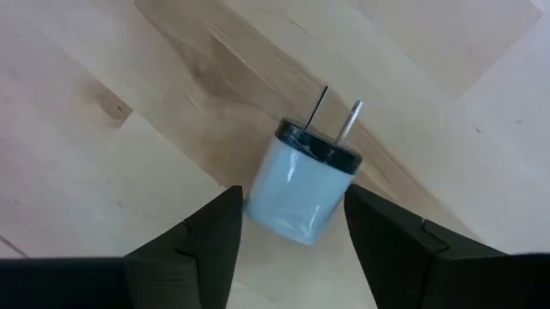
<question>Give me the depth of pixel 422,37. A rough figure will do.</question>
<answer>5 in.</answer>
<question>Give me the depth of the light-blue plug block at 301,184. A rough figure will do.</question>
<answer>3 in.</answer>
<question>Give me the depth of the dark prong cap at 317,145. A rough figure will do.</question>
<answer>3 in.</answer>
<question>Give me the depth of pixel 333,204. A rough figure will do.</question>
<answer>4 in.</answer>
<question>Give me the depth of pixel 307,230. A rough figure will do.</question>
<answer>4 in.</answer>
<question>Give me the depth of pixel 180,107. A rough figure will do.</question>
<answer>5 in.</answer>
